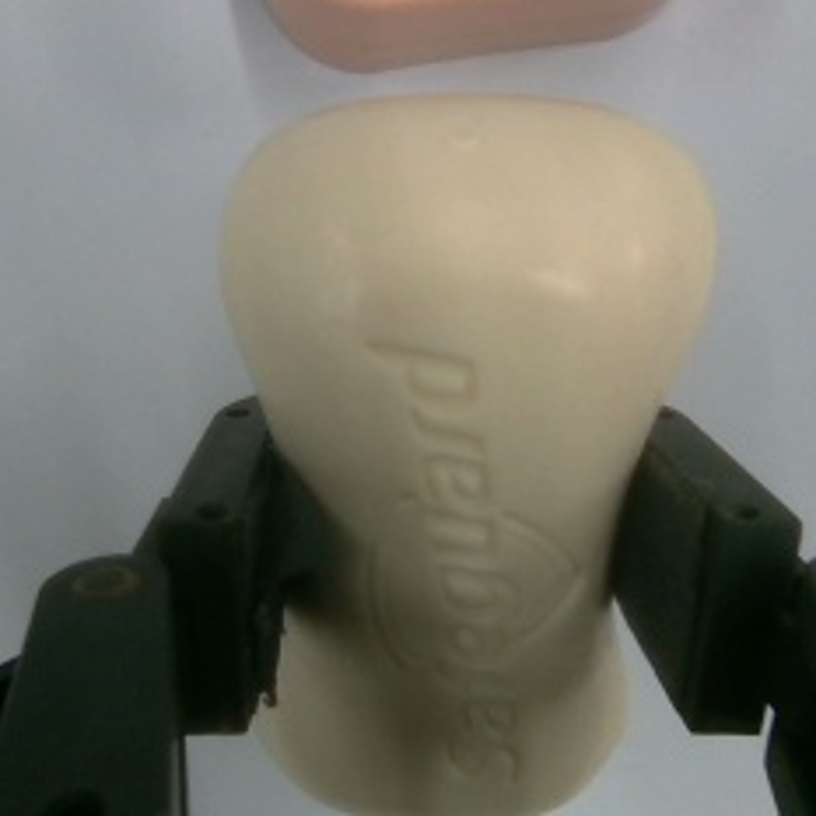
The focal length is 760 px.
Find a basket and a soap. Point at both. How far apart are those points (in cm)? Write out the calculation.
Basket: at (453, 19), depth ≈ 13.6 cm
Soap: at (471, 379), depth ≈ 7.5 cm
Difference across the image ≈ 6.6 cm
Depth difference = 13.6 - 7.5 = 6.1 cm
Distance = √(difference across the image² + depth difference²) = √(6.6² + 6.1²) = 9.0 cm
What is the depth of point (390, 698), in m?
0.088
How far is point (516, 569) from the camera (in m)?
0.082
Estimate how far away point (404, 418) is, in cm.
7.7
